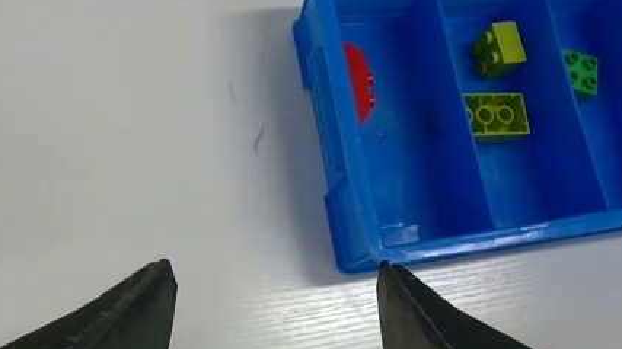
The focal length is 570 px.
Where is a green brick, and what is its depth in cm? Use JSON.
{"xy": [495, 115], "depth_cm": 40.5}
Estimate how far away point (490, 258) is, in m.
0.407
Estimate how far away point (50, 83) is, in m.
0.375
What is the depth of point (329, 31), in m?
0.332
